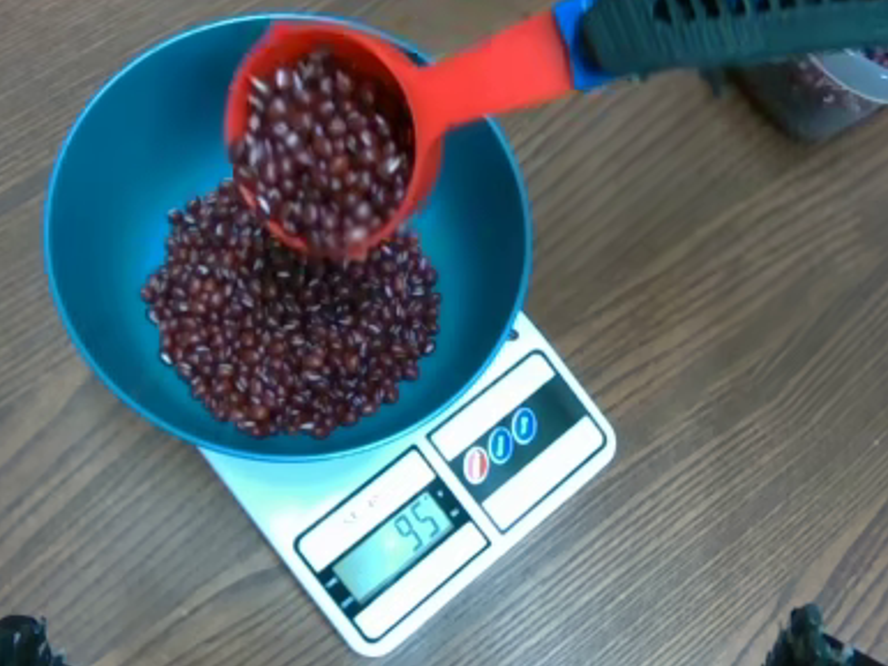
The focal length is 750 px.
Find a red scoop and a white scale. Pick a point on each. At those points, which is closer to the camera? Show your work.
Red scoop: at (506, 74), depth ≈ 18.8 cm
White scale: at (395, 519), depth ≈ 32.2 cm
Compare the depths: 18.8 < 32.2
Closer: red scoop
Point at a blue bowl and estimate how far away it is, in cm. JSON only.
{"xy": [144, 160], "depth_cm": 29.1}
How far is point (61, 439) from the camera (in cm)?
33.1
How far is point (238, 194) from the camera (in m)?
0.318
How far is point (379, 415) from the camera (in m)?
0.299
